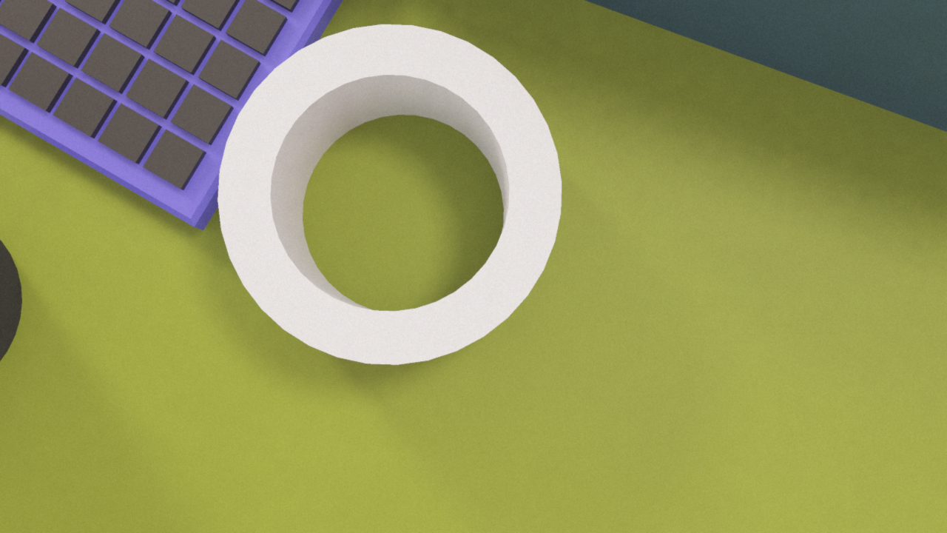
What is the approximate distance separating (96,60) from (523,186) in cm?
16.4

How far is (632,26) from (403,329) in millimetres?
151

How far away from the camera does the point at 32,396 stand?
29.7cm

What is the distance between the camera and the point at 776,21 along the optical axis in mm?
271

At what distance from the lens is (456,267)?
0.987ft

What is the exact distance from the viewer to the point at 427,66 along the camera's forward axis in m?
0.258

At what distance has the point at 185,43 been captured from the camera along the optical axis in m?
0.290

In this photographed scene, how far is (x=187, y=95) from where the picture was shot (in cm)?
28.9

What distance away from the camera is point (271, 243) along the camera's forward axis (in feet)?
0.831

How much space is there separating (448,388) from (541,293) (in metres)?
0.049

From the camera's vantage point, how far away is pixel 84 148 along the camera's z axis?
0.290m

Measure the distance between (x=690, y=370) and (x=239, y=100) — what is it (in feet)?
0.634

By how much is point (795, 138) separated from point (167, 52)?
235mm

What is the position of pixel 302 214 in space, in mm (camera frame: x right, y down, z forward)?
(-64, -20, 302)

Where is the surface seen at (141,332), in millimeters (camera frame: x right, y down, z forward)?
(-124, 24, 299)

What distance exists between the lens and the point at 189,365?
298 millimetres

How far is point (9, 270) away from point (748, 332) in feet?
0.900

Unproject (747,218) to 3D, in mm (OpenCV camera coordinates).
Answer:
(103, -18, 302)
